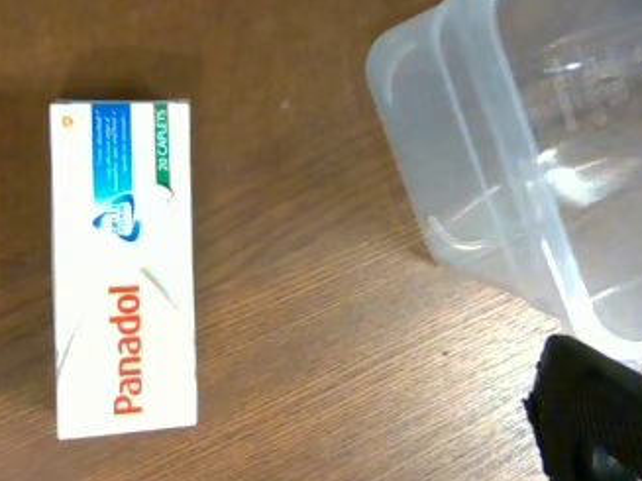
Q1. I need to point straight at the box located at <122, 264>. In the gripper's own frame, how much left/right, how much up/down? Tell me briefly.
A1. Move 3.8cm left and 6.7cm down.

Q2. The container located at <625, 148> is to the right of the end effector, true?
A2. Yes

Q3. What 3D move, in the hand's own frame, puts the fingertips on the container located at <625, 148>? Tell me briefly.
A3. It's 19.4cm right, 6.4cm down and 20.9cm forward.

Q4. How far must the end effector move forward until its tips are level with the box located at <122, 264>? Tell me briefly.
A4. 11.9cm from the fingertips.

